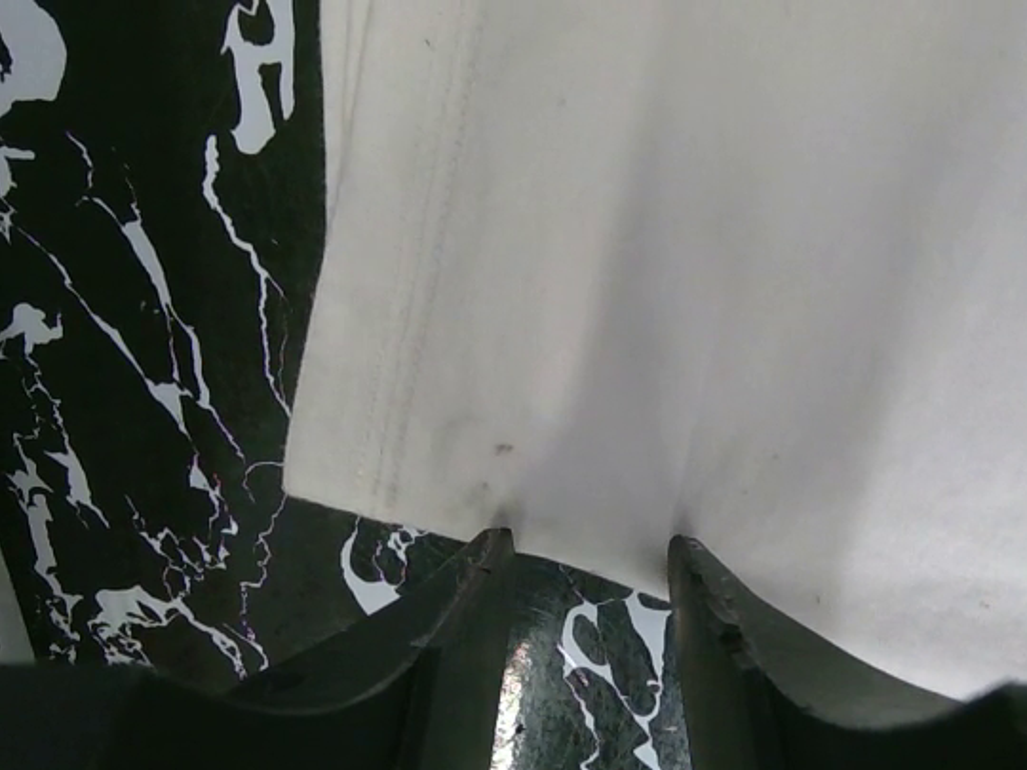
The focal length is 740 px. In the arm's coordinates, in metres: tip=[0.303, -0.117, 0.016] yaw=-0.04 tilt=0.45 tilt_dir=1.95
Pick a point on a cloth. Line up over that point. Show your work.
Cloth: at (818, 286)
Spot straight below the gripper: (596, 543)
Gap right in the picture: about 0.037 m
Gap up in the picture: about 0.057 m
Picture right, in the arm's axes = (cos(yaw), sin(yaw)) = (cos(-0.04), sin(-0.04)) = (0.999, -0.040)
Picture up, in the arm's axes = (-sin(yaw), cos(yaw)) = (0.040, 0.999)
Move = gap right * picture right + gap up * picture up = 0.037 * (0.999, -0.040) + 0.057 * (0.040, 0.999) = (0.039, 0.055) m
New position = tip + move = (0.303, -0.117) + (0.039, 0.055) = (0.342, -0.062) m
Length of the move = sqrt(0.039^2 + 0.055^2) = 0.067 m
Already lined up (within 0.02 m)? 0.067 >= 0.02, so no
